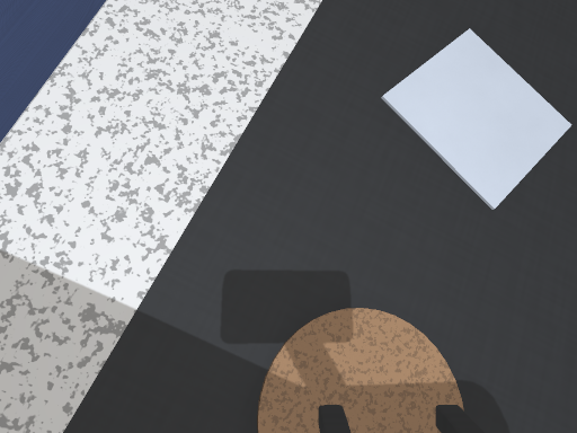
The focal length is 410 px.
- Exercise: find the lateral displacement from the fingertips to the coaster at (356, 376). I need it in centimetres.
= left by 0.6
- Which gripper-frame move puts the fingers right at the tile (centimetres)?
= right by 8.2; up by 14.2; forward by 9.7
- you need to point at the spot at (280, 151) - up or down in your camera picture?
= up
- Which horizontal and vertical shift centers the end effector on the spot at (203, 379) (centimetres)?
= left by 7.6; up by 0.5
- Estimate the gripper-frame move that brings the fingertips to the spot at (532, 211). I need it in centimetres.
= right by 10.8; up by 8.2; forward by 8.6
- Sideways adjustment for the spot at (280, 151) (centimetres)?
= left by 4.3
